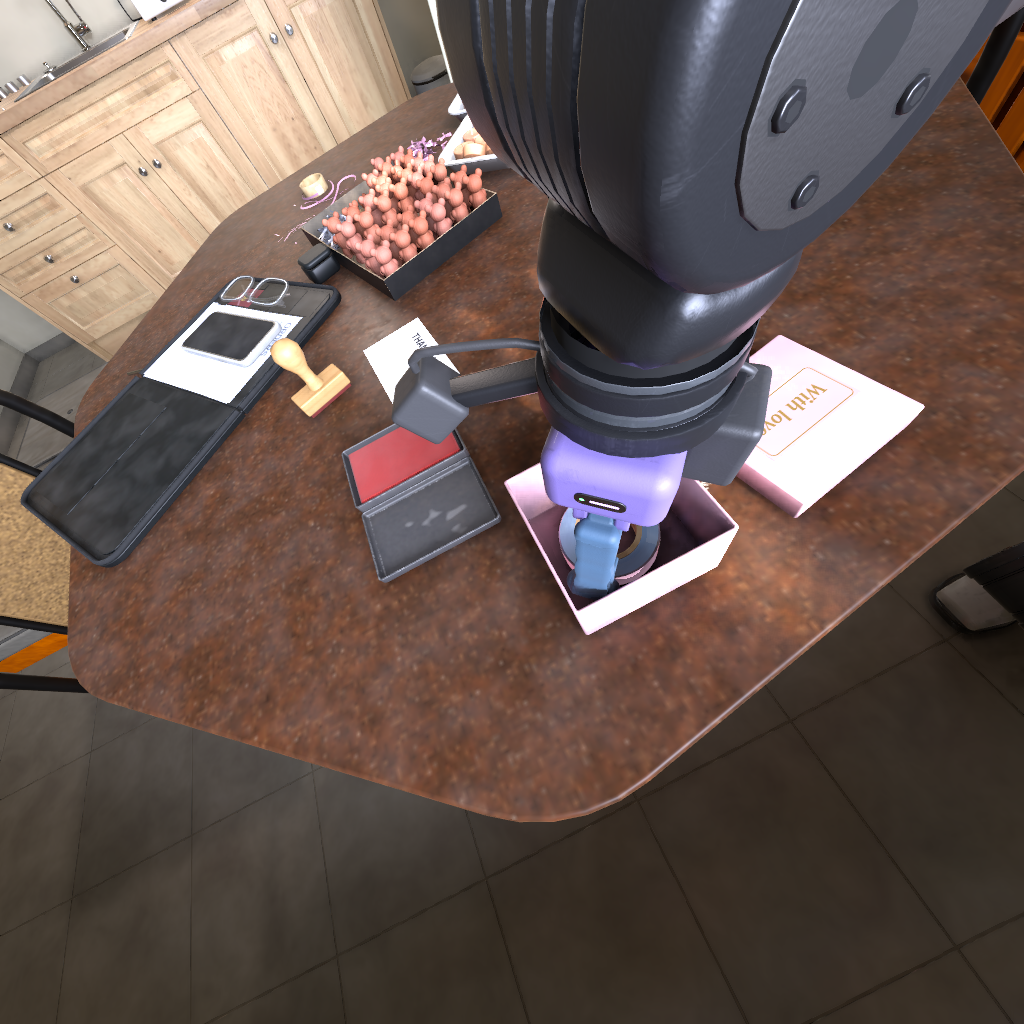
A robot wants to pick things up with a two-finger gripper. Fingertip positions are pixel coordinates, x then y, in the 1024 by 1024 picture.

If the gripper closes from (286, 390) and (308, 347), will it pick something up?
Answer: Yes

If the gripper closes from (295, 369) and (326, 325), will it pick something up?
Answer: No

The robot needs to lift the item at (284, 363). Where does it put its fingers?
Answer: [[293, 390], [304, 347]]

